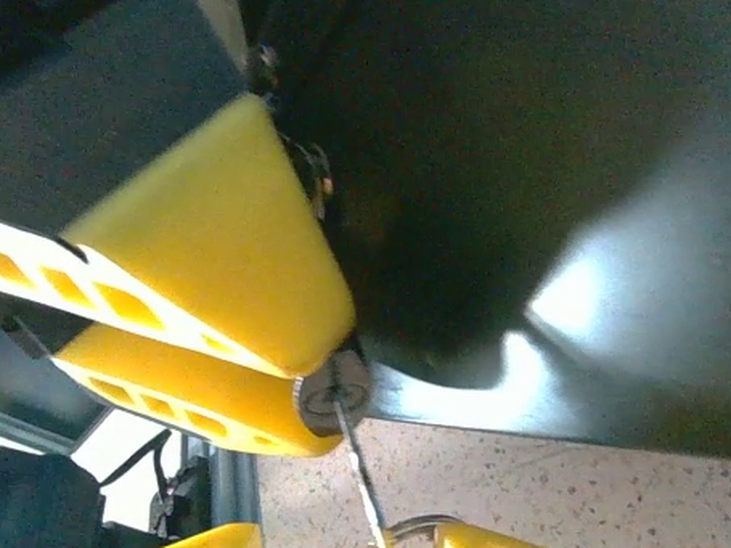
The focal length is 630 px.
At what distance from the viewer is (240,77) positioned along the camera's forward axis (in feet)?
0.309

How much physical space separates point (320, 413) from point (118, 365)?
46 mm

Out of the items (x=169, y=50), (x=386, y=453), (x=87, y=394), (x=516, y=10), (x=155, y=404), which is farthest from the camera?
(x=87, y=394)

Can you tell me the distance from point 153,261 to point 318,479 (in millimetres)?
316

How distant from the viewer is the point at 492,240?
9.0 centimetres

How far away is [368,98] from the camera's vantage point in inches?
3.94

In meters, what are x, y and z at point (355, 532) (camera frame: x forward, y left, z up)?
(0.326, 0.005, -0.138)

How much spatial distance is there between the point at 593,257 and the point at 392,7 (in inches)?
1.68

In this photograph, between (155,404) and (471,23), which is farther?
(155,404)

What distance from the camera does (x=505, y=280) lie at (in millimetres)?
91

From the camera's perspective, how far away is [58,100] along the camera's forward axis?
9.3cm

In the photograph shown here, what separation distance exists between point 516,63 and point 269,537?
0.364 metres

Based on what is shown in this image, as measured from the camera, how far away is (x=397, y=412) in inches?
5.50

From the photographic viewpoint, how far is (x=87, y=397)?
0.710 m

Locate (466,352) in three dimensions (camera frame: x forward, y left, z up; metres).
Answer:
(0.107, -0.017, -0.014)

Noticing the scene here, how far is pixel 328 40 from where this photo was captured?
101 mm

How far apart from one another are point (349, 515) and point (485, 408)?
25.2 cm

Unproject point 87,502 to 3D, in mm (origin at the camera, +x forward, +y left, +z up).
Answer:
(366, 170, -139)

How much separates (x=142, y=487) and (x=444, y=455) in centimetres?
32.9

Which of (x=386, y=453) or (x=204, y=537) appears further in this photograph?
(x=386, y=453)

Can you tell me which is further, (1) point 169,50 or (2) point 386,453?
(2) point 386,453

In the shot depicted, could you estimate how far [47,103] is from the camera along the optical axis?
93mm

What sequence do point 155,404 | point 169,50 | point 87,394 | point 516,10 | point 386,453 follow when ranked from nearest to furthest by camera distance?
point 516,10 < point 169,50 < point 155,404 < point 386,453 < point 87,394
